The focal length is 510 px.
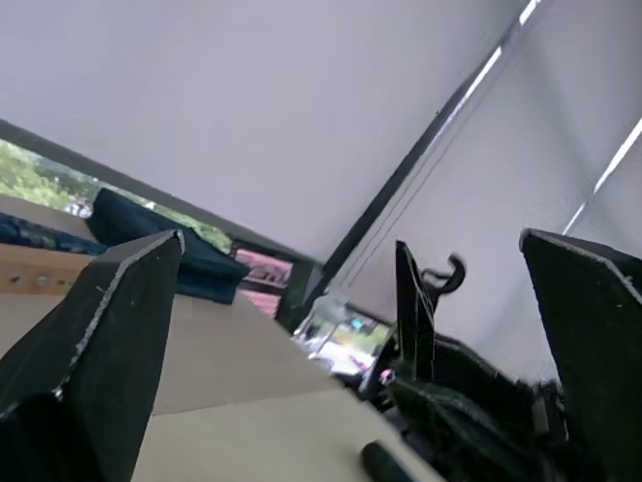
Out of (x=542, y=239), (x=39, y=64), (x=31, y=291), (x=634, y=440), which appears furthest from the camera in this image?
(x=39, y=64)

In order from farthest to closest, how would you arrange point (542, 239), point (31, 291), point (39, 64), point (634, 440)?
point (39, 64)
point (31, 291)
point (542, 239)
point (634, 440)

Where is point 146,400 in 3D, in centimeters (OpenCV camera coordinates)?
(-2.8, 2.6, 8.3)

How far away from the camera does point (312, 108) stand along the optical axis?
0.985 m

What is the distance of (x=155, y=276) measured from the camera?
0.087 metres

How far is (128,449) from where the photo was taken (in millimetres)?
77

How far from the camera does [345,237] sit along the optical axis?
3.908 ft

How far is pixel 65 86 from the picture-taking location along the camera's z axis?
2.213 ft

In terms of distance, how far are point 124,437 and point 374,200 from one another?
3.721 feet

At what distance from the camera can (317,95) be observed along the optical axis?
3.200 ft

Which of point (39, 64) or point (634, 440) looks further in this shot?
point (39, 64)

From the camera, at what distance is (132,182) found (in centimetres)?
81.7

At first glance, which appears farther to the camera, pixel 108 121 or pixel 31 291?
pixel 108 121

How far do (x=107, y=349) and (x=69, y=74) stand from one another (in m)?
0.720

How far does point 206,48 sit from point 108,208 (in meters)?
0.308

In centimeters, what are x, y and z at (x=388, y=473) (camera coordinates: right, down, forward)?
(7.3, 25.1, 56.3)

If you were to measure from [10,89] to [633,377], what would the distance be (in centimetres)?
73.3

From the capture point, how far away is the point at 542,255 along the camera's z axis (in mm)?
99

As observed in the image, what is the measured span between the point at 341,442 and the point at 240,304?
317 millimetres

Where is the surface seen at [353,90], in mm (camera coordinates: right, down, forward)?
(65, -309, 1019)

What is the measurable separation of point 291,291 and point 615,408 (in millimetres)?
1074

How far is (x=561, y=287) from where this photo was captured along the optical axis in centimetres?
9.1
